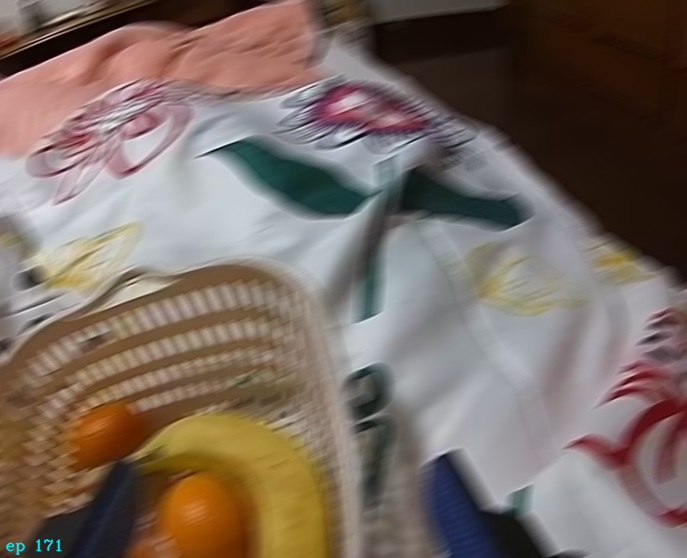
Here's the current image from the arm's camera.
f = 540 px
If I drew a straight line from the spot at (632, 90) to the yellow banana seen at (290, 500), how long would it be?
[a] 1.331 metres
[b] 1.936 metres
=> b
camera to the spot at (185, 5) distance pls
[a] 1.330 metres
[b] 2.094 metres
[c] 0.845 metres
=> b
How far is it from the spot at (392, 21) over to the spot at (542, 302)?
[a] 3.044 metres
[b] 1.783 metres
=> a
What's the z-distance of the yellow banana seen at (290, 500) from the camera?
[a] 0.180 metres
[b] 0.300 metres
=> a
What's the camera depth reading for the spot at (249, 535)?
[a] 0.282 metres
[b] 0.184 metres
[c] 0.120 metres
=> b
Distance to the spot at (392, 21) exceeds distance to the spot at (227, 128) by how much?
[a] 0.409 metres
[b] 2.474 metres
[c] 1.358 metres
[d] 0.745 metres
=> b
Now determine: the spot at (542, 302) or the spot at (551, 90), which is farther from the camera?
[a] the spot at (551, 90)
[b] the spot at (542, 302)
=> a
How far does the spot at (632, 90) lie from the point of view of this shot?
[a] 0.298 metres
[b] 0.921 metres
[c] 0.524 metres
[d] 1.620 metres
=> d
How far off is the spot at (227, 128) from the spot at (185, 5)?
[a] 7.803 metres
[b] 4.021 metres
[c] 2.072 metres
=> c
